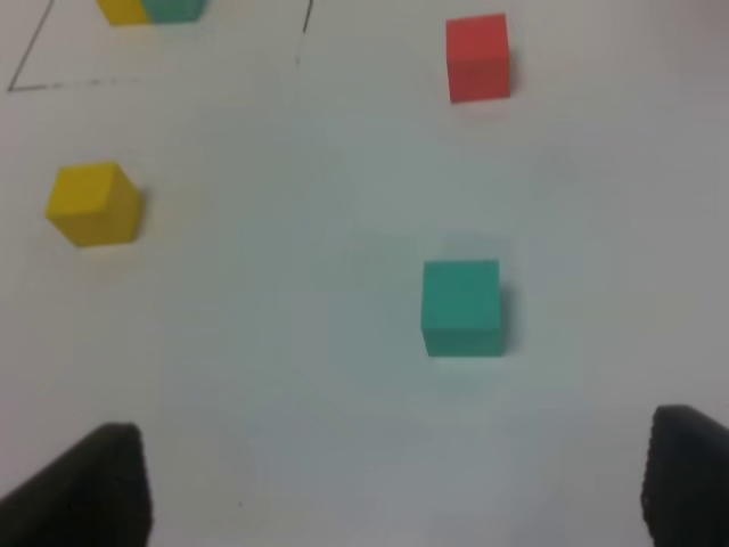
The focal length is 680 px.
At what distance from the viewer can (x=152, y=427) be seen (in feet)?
1.295

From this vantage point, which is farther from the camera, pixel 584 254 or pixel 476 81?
pixel 476 81

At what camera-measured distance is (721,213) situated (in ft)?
1.309

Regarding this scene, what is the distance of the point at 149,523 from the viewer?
122 mm

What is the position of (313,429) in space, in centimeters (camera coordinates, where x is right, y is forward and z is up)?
(-2.6, 37.6, -8.3)

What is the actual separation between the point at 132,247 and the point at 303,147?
0.136 meters

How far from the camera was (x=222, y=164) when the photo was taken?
1.619 feet

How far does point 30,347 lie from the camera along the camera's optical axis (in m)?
0.440

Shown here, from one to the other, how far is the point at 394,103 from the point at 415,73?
3.2cm

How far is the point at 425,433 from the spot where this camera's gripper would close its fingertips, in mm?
251

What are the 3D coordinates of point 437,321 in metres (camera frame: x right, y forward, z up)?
(0.040, 0.355, -0.023)

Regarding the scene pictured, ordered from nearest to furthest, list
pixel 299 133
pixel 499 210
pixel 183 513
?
pixel 183 513 < pixel 499 210 < pixel 299 133

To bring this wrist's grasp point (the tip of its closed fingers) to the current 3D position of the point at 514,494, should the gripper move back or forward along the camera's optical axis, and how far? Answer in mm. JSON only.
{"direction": "forward", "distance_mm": 220}

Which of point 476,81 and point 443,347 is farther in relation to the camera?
point 476,81

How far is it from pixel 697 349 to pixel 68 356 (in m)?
0.364

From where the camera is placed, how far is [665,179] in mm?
418

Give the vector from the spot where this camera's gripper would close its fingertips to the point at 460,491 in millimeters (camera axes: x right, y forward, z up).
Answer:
(45, 225, -76)

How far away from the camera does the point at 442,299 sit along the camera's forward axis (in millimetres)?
362

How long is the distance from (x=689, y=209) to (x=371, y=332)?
0.653 ft

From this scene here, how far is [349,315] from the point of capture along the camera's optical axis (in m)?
0.409

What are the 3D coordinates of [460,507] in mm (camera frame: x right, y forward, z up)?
(49, 341, -114)

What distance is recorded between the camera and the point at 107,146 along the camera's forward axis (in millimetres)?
524

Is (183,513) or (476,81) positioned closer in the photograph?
(183,513)

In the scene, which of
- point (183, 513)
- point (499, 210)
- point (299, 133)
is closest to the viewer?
point (183, 513)

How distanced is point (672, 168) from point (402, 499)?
0.256m

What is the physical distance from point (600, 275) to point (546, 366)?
0.065 metres

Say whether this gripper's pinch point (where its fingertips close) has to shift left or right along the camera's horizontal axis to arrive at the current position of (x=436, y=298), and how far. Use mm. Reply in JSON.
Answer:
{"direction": "right", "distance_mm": 35}
